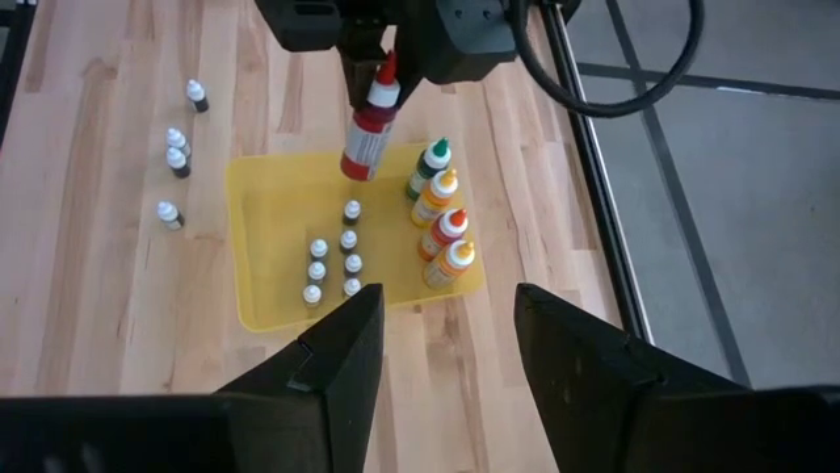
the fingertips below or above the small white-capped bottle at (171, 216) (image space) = below
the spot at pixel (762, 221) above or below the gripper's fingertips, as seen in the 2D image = above
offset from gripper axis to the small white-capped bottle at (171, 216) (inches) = 11 to the left, then 3 down
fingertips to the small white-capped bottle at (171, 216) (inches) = 17
